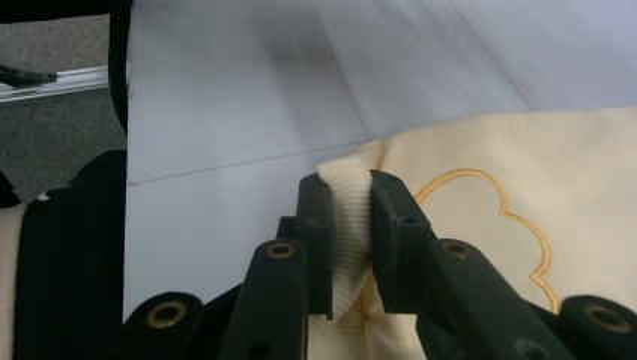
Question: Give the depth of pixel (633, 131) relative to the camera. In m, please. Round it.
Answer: 0.15

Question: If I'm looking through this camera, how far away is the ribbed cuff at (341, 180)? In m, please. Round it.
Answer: 0.09

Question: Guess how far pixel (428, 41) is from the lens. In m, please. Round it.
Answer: 0.19

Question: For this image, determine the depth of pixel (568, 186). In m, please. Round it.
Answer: 0.14

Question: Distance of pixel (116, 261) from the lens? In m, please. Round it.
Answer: 0.17

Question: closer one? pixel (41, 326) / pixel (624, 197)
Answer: pixel (624, 197)

